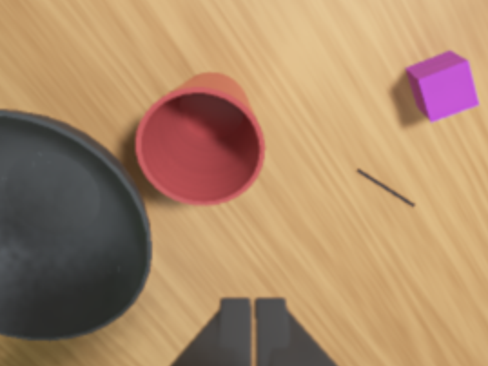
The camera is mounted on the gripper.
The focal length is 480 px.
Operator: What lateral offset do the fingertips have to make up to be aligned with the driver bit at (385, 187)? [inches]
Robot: Right by 4.0 in
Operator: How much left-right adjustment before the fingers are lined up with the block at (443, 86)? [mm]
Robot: Right by 120 mm
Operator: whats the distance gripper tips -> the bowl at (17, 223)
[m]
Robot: Roughly 0.321 m
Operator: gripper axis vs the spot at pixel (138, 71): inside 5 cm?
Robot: No
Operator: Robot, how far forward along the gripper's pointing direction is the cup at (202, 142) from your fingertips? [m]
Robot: Roughly 0.226 m
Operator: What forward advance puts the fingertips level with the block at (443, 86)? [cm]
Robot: Roughly 20.0 cm
